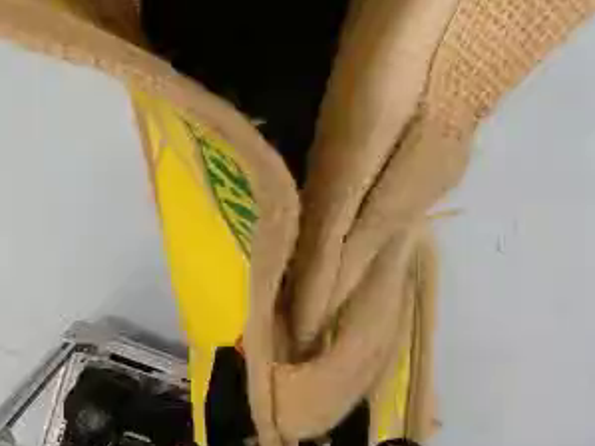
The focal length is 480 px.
Estimate the camera's range to the spot at pixel 538,363.
approx. 781 millimetres
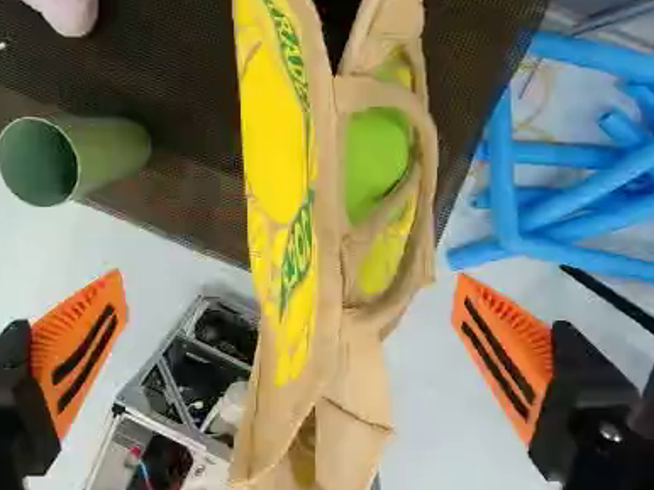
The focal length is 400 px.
Estimate the camera's range to the spot at pixel 66,126.
approx. 354 millimetres
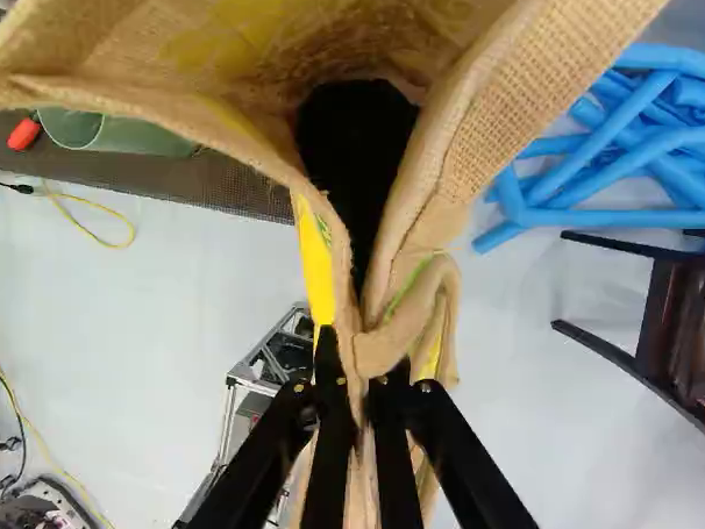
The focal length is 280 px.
Estimate the camera's range to the spot at pixel 581,273.
approx. 1013 millimetres
